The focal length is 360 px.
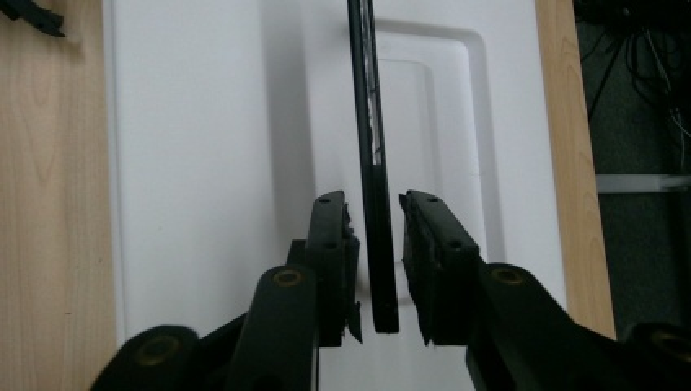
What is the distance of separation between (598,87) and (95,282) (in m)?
1.559

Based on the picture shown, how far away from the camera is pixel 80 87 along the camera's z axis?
0.231m

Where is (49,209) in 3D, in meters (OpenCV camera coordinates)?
(-0.184, 0.009, 0.219)

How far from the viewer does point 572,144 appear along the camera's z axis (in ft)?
1.200

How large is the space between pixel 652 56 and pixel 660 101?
0.180m

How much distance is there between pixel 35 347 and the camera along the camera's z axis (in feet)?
0.693

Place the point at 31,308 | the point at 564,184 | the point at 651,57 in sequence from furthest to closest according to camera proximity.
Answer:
the point at 651,57 > the point at 564,184 > the point at 31,308

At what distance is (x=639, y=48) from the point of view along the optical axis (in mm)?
1344

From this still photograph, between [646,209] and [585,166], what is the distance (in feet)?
4.144

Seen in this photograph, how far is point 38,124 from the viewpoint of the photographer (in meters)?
0.221

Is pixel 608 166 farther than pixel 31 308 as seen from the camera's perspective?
Yes

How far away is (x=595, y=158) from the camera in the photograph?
4.048 ft

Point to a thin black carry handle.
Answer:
(372,162)

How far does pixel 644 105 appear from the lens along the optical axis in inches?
52.50

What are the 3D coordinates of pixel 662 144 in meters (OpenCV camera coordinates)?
(1.220, -0.196, 1.351)

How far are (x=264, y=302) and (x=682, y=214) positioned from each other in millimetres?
1843

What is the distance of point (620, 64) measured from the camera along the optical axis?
1304 mm

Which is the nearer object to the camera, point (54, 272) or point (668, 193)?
point (54, 272)
